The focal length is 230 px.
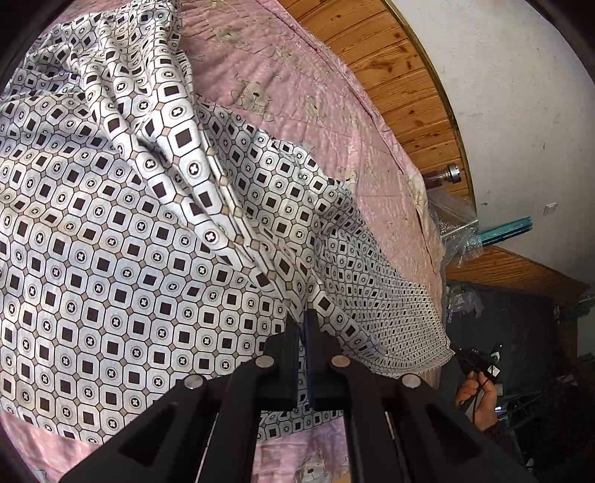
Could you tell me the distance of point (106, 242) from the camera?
0.091m

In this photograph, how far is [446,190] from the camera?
0.755 metres

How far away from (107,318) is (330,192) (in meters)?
0.177

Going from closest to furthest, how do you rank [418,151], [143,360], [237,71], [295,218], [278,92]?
[143,360] → [295,218] → [237,71] → [278,92] → [418,151]

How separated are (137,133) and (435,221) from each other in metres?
1.023

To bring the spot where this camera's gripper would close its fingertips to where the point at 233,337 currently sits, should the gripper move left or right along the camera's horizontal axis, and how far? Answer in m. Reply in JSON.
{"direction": "left", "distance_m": 0.038}

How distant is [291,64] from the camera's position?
0.882 feet

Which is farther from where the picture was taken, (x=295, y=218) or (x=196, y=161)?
(x=295, y=218)

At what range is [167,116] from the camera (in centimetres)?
9.2

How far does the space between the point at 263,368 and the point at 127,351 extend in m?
0.085

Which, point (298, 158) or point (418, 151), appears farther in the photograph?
point (418, 151)

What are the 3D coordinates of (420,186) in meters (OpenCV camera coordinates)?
(0.373, -0.213, 0.613)

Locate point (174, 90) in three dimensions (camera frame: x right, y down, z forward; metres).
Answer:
(-0.072, -0.095, 0.092)

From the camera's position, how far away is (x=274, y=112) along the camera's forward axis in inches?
8.50

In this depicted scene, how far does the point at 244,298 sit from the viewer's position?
0.131 meters

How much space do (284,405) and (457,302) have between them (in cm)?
204.7

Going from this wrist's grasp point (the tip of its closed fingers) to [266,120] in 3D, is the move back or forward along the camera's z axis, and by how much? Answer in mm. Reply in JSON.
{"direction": "forward", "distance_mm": 73}

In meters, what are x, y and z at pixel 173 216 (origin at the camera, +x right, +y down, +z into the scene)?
(-0.070, -0.022, 0.114)

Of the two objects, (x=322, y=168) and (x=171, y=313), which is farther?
(x=322, y=168)

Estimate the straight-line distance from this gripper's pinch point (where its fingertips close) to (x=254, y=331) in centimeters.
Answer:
3.0

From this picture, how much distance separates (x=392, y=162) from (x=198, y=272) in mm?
570

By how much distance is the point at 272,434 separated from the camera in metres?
0.135

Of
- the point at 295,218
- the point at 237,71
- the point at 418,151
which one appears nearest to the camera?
the point at 295,218

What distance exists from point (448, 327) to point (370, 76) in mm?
1892

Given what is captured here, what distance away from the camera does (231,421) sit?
0.158 feet

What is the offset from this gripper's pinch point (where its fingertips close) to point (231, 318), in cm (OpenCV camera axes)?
(-3.9, 0.2, -0.5)

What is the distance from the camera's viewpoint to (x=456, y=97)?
40.7 cm
